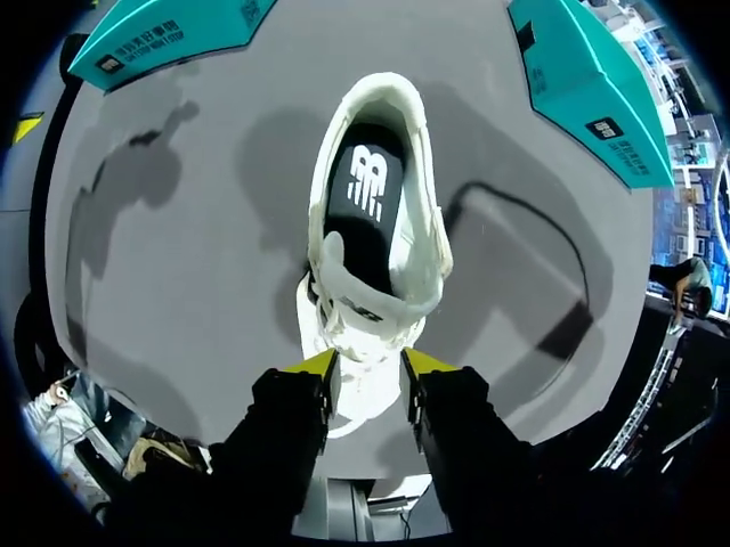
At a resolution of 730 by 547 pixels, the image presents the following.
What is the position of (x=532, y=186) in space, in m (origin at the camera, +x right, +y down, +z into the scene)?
(0.207, -0.098, 0.248)

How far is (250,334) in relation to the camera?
0.768 ft

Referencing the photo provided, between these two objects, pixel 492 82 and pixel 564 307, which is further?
pixel 564 307

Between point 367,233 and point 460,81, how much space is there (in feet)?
0.762

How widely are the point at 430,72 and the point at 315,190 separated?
0.744 feet

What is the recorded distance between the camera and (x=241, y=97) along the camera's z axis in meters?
0.199

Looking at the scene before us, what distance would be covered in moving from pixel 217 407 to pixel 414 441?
0.285 metres

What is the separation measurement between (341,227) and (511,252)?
0.669ft

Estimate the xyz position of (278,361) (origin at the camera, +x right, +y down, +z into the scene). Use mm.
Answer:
(-102, 111, 241)

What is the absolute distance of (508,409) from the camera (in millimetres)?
292

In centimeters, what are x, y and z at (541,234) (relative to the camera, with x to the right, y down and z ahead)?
(22.3, -3.7, 25.7)

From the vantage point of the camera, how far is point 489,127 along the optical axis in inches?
9.18

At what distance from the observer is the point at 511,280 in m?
0.260

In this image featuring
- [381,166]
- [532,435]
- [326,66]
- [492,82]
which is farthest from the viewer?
[532,435]

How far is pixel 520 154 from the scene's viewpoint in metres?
0.241

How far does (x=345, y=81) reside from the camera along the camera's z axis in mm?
210

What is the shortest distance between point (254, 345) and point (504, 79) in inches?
18.56

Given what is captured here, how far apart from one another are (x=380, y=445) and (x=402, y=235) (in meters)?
0.292

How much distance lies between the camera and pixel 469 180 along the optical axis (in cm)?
23.9

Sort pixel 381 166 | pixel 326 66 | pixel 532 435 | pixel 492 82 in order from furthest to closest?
pixel 532 435
pixel 492 82
pixel 326 66
pixel 381 166

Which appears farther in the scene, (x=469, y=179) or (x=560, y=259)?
(x=560, y=259)

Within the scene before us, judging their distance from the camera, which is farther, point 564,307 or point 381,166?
point 564,307

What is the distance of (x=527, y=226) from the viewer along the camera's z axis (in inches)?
9.98
